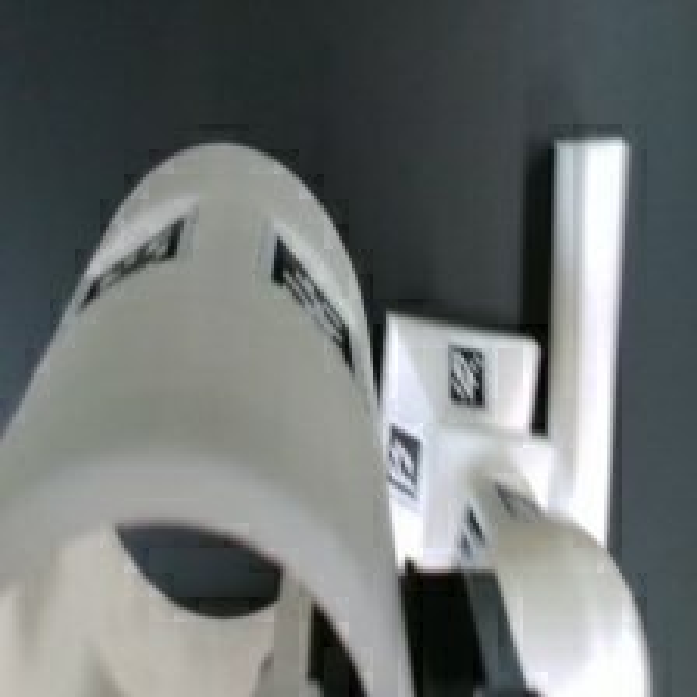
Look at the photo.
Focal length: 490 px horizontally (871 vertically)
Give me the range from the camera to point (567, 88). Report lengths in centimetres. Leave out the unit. 27.1
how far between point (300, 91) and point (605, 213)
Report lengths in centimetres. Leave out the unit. 16.0
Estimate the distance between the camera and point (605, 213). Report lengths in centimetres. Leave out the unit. 25.0
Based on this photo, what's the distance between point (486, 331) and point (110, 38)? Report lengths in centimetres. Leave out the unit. 21.7
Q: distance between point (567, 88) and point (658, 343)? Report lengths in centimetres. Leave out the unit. 10.6
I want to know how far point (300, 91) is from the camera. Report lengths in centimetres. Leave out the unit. 25.5
